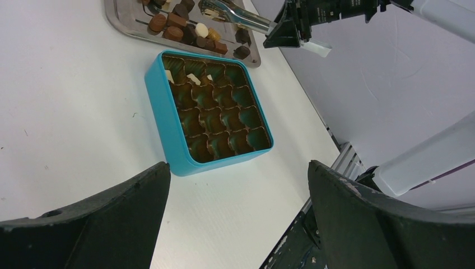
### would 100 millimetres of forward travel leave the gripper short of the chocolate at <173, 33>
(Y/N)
Y.

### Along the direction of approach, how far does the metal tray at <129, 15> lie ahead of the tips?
339 millimetres more.

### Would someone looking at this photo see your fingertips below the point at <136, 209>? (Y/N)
N.

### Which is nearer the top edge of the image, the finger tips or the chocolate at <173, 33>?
The chocolate at <173, 33> is nearer the top of the image than the finger tips.

